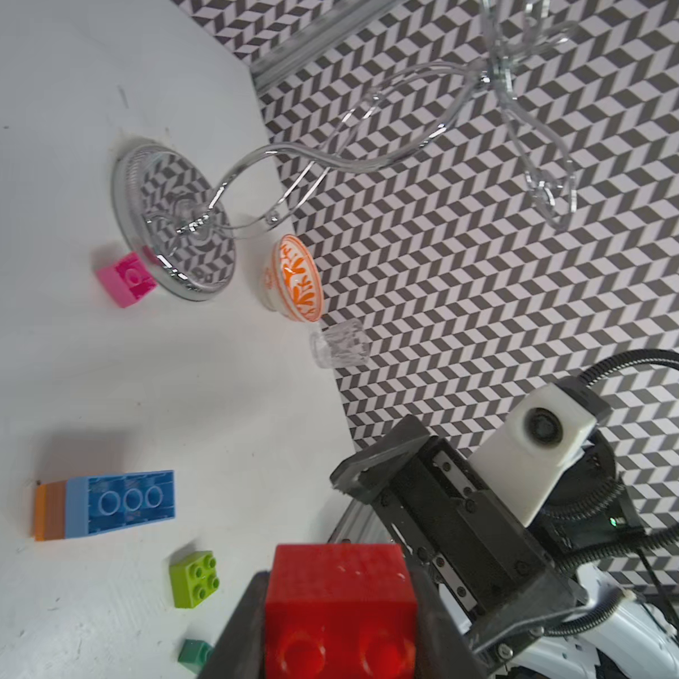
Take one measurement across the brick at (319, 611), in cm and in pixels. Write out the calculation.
True size ≈ 2.8 cm
Edge pixels: (266, 611), (417, 611)
Size in the image = 417 − 266 = 151 px
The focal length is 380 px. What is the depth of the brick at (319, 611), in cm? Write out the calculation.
Distance = focal length × true size ÷ size in the image = 380 × 2.8 ÷ 151 = 7.0 cm
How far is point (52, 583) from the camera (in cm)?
24.4
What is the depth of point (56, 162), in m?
0.305
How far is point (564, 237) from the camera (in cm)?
57.8
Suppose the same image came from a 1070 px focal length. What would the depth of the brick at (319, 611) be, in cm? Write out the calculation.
Distance = focal length × true size ÷ size in the image = 1070 × 2.8 ÷ 151 = 19.8 cm
